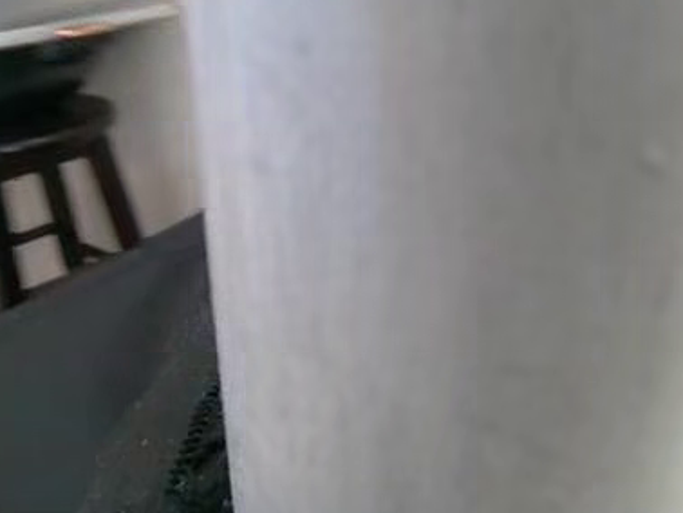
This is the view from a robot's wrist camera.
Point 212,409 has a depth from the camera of 6.6 cm.
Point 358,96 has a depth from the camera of 4.8 cm.
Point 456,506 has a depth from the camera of 5.8 cm.
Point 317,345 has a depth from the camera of 5.7 cm.
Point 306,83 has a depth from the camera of 4.9 cm.
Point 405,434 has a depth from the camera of 5.7 cm.
